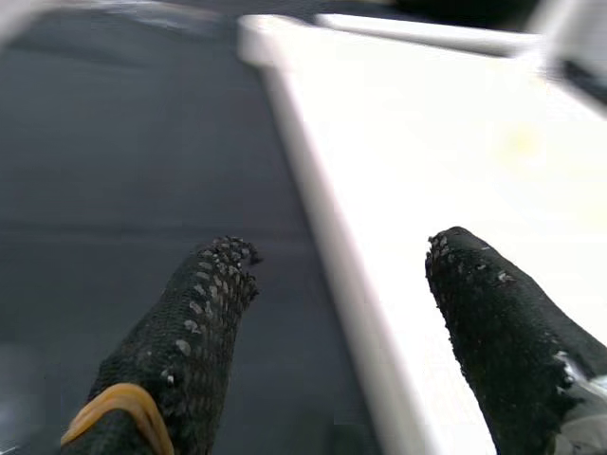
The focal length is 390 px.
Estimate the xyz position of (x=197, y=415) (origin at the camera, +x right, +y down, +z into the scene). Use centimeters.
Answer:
(-1.8, 3.2, 6.3)

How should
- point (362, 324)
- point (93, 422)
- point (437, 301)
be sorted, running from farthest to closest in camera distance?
point (362, 324), point (437, 301), point (93, 422)

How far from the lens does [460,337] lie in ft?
0.261

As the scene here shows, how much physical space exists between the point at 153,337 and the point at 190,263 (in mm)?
22

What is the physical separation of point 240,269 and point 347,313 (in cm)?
11.3

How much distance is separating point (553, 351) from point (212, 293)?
0.058 m

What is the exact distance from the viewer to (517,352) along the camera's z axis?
0.063 m

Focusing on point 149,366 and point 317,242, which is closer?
point 149,366

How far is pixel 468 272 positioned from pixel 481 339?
14 mm

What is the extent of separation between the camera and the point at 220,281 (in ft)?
0.257

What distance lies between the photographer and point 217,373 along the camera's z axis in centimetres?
7.0

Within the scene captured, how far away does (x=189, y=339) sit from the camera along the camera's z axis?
0.205 feet

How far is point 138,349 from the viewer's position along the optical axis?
0.060m

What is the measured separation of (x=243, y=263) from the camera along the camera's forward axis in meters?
0.091

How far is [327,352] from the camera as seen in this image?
17.3cm

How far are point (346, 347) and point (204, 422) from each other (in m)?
0.120

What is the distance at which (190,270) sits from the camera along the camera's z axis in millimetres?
76

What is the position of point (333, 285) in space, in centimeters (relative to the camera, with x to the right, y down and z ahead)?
(1.5, 3.2, 20.0)

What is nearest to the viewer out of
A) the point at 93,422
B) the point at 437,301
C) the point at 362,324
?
the point at 93,422

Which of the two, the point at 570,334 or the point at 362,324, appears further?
the point at 362,324

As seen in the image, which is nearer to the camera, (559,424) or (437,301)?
(559,424)

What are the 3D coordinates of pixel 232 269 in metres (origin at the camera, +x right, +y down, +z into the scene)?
(-0.016, 0.010, 0.085)
